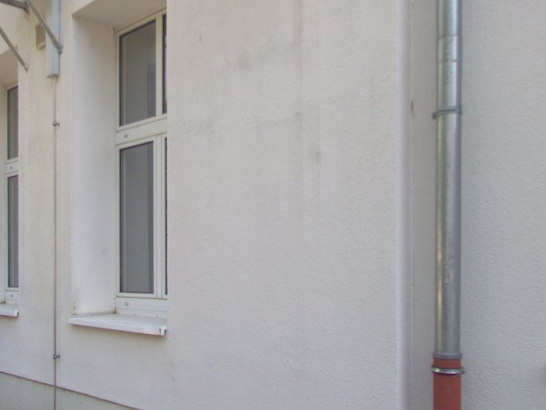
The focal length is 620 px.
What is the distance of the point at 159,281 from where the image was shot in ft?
14.6

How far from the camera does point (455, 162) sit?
2.82m

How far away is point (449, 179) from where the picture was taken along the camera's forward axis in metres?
2.87

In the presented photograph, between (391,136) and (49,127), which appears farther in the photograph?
(49,127)

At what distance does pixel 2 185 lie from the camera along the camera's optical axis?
619 cm

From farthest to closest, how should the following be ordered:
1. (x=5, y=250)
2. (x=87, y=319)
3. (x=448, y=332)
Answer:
(x=5, y=250)
(x=87, y=319)
(x=448, y=332)

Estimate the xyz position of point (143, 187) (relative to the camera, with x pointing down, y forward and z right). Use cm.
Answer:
(-14, 518, -109)

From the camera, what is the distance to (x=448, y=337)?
276 cm

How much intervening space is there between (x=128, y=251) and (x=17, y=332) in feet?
4.00

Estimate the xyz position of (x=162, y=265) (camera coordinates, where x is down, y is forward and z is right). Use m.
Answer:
(0.42, 4.41, -0.80)

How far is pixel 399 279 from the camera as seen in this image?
2786 millimetres

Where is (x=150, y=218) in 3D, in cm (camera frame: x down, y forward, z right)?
(9, 442, -89)

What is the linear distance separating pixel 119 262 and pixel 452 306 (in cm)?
282

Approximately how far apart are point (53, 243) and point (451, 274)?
3.12m

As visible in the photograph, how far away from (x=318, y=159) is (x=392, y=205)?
46 cm

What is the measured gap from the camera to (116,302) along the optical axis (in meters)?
4.80

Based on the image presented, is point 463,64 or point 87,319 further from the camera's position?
point 87,319

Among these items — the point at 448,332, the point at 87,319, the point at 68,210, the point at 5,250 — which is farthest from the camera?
the point at 5,250

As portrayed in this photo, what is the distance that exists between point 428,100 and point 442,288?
32.1 inches

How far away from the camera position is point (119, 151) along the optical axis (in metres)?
4.89

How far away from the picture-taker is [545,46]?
261 cm

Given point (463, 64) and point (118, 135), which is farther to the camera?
point (118, 135)

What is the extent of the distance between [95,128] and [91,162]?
27 centimetres
